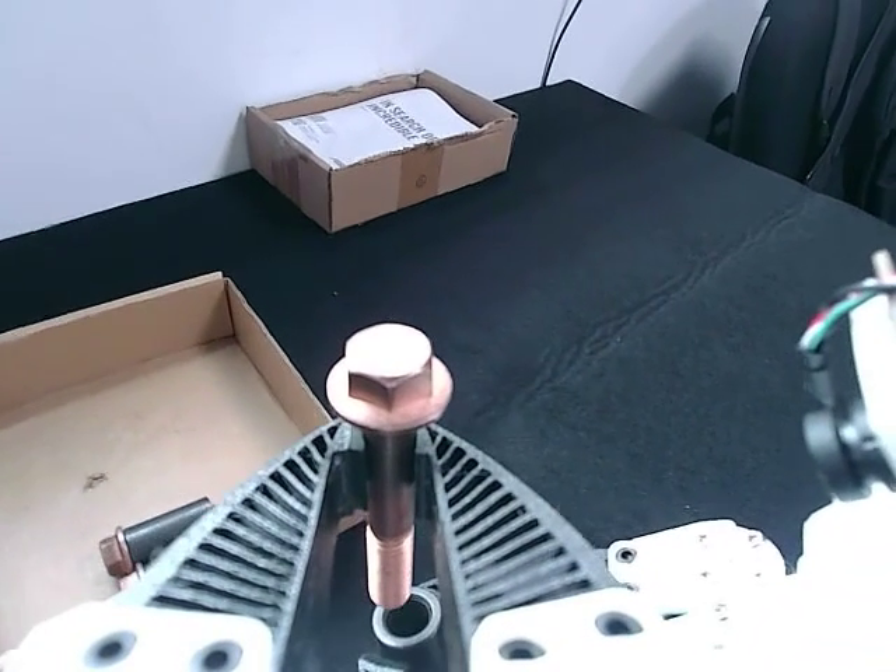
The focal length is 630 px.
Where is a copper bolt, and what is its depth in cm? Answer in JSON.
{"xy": [389, 388], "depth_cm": 10.0}
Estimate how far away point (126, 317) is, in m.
0.312
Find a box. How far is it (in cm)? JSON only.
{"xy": [343, 196], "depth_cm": 44.1}
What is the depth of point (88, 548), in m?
0.254
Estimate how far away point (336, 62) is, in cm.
50.1
